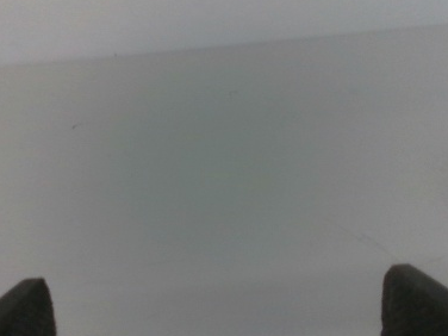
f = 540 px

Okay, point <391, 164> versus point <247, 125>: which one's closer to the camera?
Point <391, 164>, it seems.

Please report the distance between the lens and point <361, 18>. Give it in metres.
It's 0.634 m away.

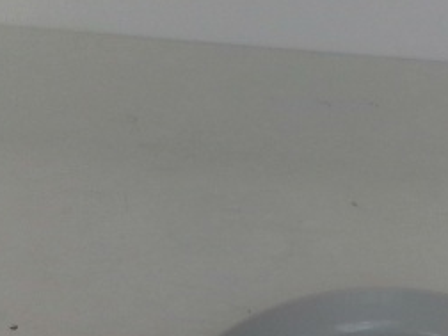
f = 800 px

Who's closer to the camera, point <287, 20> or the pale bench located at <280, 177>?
The pale bench located at <280, 177>, I think.

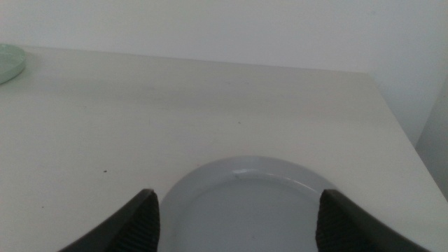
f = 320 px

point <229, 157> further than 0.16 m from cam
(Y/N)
Y.

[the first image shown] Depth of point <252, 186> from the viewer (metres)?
Estimated at 0.399 m.

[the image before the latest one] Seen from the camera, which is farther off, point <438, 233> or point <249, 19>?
I think point <249, 19>.

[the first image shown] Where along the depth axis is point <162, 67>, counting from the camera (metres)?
Somewhere near 0.596 m.

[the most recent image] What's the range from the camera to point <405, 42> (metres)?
About 0.571 m from the camera.

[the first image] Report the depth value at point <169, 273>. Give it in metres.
About 0.324 m from the camera.

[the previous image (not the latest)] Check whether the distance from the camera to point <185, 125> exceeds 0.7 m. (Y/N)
N.

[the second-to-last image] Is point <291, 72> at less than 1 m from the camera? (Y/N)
Y.

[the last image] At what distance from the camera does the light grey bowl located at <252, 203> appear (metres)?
It's roughly 0.309 m from the lens.

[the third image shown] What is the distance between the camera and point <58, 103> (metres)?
0.472 m, roughly.

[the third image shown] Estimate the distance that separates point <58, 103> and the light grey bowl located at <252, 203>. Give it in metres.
I get 0.335 m.

